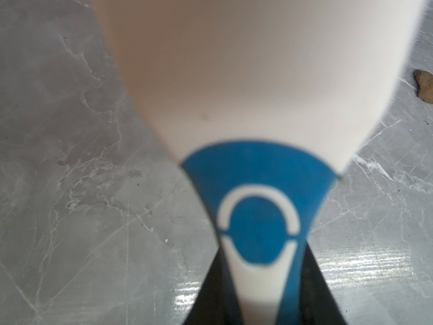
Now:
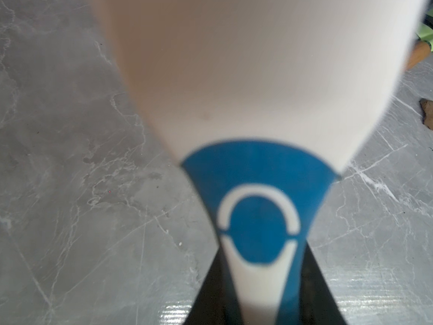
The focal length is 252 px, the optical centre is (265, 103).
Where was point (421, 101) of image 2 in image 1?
[415, 73]
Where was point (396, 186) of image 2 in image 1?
[389, 164]
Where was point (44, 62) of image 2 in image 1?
[5, 62]
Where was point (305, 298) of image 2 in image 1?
on the gripper
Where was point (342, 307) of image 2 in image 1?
[338, 292]
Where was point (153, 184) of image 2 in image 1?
[133, 182]
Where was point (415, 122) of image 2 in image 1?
[409, 95]
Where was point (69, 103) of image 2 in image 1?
[36, 104]
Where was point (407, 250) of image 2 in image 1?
[403, 228]
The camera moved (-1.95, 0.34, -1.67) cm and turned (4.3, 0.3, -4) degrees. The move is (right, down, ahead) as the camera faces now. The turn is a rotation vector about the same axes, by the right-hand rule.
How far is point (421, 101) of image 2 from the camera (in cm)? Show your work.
Same point in image 1: (415, 73)
Lens distortion: small
Without the rotation = (415, 73) rotated by (-4.3, -0.3, 4) degrees = (414, 102)
Shift in x = 414 - 421 = -7 px, too small to triangulate
Depth ≈ 31.1 cm
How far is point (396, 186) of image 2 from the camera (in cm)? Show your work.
Same point in image 1: (389, 164)
Lens distortion: small, but non-square pixels can throw off triangulation
Depth ≈ 28.0 cm
